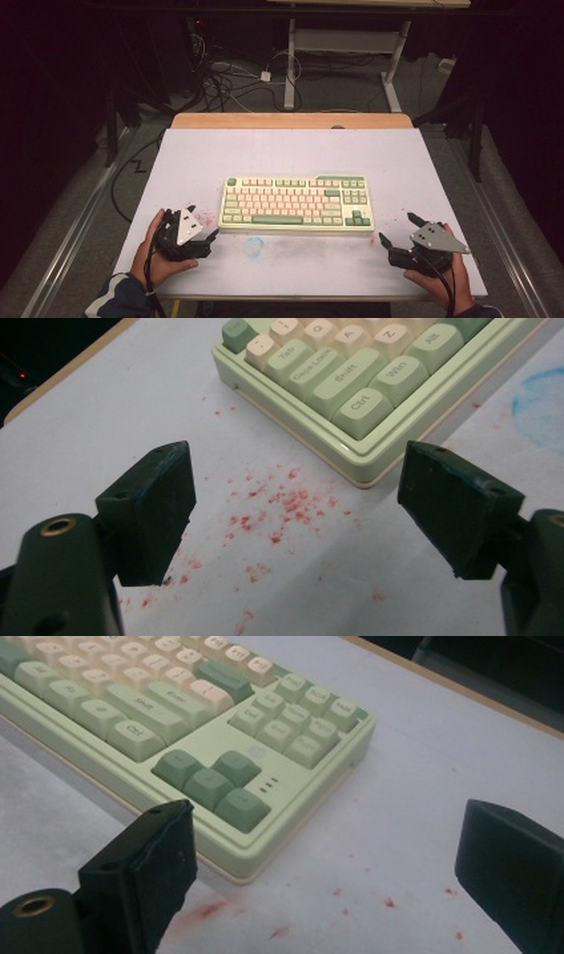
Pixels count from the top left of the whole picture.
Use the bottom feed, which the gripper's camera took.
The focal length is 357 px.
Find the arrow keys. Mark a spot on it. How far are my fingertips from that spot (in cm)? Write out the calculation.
Where the fingertips would meet: pixel (326, 831), depth ≈ 11.2 cm
Arrow keys: pixel (210, 786), depth ≈ 16.1 cm
Forward = object depth − fingertip depth = 16.1 − 11.2 = 4.9 cm
Right of the fingertips ≈ -4.9 cm
Down from the fingertips ≈ -1.7 cm
Total distance = √(forward² + right² + down²) = √(4.9² + (-4.9)² + (-1.7)²) = 7.1 cm
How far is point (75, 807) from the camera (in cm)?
17.0
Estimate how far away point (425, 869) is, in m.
0.201
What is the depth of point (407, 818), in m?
0.228
